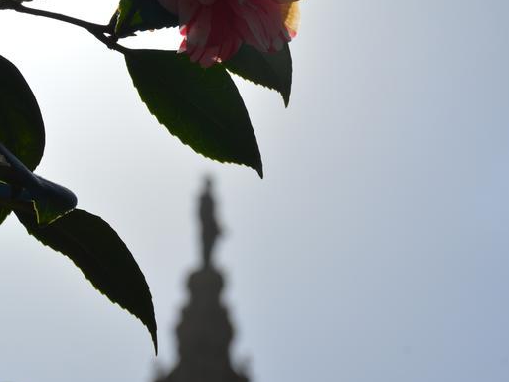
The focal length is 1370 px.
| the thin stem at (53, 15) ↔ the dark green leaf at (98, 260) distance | 11.1 cm |
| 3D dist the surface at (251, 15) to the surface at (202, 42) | 2.4 cm |
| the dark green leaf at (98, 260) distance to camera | 61.0 cm |
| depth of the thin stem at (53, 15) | 59.1 cm |
